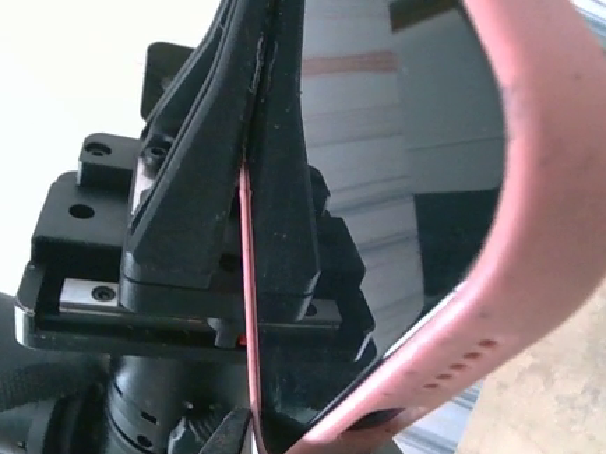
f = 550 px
### Could you estimate how far pixel (326, 368) is from the camera?
Options: 12.0 cm | 7.0 cm | 20.6 cm | 35.3 cm
7.0 cm

### Could you estimate how far pixel (131, 337) is from the camera?
Options: 6.7 cm | 13.3 cm
13.3 cm

### Could you estimate how far pixel (66, 53) is from the camera?
Options: 70.9 cm | 154.1 cm | 32.6 cm | 15.0 cm
70.9 cm

### Could you estimate how far pixel (240, 123) is from the camera?
Options: 11.7 cm | 6.3 cm | 3.4 cm
11.7 cm

